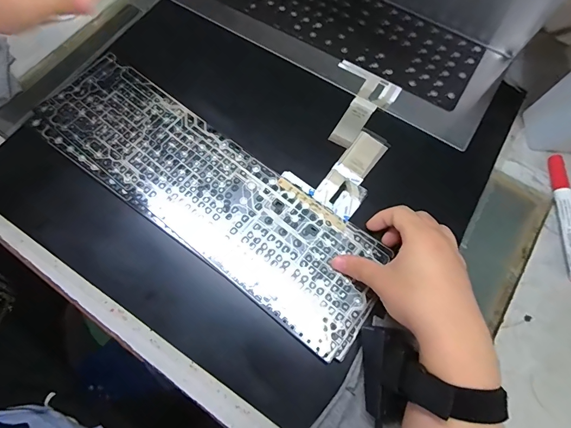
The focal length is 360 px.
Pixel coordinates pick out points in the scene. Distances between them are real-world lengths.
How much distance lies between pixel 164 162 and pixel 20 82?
8.66 inches

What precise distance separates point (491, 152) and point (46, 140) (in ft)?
1.674

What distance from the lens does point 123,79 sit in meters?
0.426

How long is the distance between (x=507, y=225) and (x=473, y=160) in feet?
0.263

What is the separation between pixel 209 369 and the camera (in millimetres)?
319

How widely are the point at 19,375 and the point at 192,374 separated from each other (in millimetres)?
379

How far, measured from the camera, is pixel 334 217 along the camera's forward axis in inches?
15.00

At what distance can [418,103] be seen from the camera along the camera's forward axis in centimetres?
45.4

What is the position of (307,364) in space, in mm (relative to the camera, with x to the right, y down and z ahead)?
(18, 135, 324)

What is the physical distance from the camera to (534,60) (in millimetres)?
499

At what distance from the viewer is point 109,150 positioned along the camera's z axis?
388 millimetres

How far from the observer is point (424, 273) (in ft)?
0.968

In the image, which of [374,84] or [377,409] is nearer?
[377,409]

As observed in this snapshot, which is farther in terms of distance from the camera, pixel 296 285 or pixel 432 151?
pixel 432 151

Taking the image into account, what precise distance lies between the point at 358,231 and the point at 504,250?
0.155 metres

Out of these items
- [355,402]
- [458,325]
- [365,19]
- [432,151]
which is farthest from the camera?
[365,19]

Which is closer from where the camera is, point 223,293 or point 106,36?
point 223,293

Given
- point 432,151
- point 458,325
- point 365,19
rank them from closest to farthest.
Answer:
1. point 458,325
2. point 432,151
3. point 365,19

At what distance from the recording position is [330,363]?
32.7cm

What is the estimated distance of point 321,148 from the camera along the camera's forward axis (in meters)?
0.419

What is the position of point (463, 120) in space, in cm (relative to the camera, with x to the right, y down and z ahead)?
(21.2, -11.3, 45.0)

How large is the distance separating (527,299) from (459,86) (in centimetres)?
26.1

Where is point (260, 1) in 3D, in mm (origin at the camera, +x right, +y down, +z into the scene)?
(-36, -294, 493)
